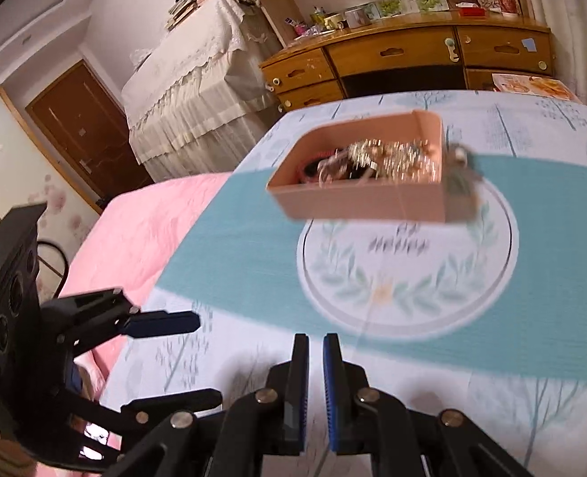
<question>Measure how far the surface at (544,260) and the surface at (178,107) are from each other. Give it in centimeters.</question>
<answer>approx. 172.3 centimeters</answer>
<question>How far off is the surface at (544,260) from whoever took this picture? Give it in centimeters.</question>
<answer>approx. 14.2 centimeters</answer>
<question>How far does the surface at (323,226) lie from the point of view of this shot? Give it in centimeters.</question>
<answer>approx. 27.6 centimeters</answer>
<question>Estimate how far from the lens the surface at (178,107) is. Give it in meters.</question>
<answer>approx. 1.394 meters</answer>
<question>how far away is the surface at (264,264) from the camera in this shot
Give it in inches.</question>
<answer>approx. 11.0 inches</answer>
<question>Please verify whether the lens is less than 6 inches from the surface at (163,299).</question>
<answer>nope</answer>
